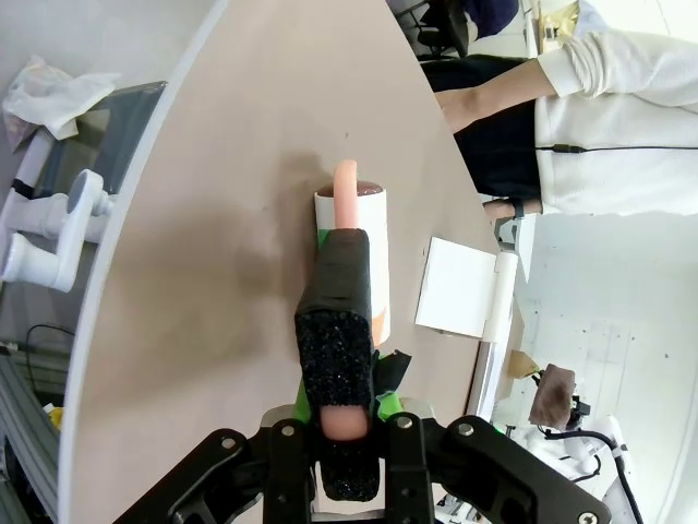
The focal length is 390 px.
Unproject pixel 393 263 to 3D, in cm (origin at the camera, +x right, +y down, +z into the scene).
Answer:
(3.4, -1.7, 36.4)

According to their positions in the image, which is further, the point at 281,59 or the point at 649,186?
the point at 649,186

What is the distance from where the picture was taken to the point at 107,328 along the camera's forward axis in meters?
0.135

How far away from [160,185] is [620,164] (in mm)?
793

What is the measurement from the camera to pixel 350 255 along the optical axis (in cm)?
13.3

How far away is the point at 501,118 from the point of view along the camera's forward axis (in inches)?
27.75

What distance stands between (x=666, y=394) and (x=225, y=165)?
14.715 feet

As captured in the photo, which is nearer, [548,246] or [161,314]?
[161,314]

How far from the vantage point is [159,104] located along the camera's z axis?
14.4cm

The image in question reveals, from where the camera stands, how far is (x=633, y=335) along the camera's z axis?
3405mm

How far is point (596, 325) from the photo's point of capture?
143.39 inches

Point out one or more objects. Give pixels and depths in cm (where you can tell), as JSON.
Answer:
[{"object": "roller drum", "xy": [375, 253]}, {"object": "black foam grip", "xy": [337, 349], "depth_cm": 10.0}]

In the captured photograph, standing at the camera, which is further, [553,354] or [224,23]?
[553,354]

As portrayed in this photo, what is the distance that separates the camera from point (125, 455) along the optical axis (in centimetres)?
14.5

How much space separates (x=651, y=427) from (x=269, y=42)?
4.471 meters

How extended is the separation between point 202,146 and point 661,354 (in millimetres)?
4501

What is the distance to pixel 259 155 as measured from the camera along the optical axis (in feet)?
0.646

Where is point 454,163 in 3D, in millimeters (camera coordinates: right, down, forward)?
(129, -157, 494)
